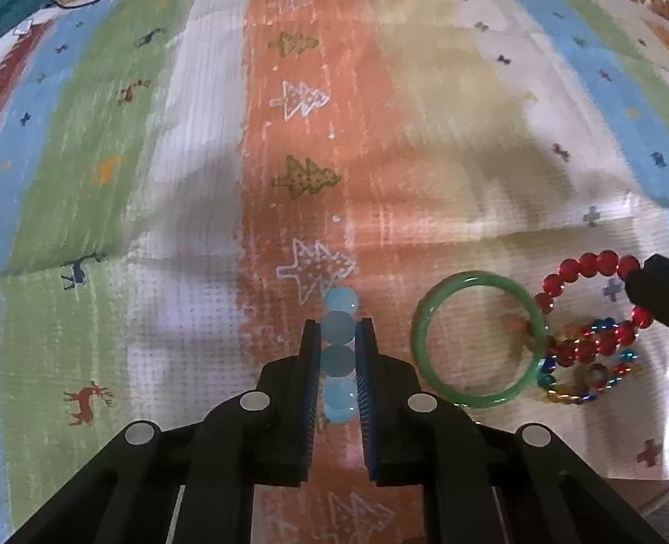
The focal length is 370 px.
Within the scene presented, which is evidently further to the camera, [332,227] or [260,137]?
[260,137]

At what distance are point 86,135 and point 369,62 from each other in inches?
9.31

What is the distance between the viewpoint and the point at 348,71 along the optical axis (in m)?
0.258

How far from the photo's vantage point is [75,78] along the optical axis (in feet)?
0.853

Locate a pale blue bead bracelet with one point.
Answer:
(340,360)

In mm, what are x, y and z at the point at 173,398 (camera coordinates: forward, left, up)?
(170, 82, -66)

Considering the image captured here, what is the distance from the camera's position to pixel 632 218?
0.210m

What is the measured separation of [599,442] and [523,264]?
12.5 cm

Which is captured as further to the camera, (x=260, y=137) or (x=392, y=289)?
(x=260, y=137)

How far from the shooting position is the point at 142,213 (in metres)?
0.207

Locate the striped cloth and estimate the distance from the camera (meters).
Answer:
[186,182], 0.218 meters

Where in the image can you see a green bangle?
(418, 333)

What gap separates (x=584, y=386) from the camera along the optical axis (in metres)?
0.179

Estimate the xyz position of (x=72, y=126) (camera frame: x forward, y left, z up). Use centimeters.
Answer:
(23.7, 22.1, 11.7)

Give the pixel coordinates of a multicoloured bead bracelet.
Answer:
(582, 382)

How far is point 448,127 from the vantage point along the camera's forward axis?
0.787ft

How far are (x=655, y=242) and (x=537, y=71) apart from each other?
0.187 m

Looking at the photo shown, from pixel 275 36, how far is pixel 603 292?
1.060 feet

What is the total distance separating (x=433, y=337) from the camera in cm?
19.1

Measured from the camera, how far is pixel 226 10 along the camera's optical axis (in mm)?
287
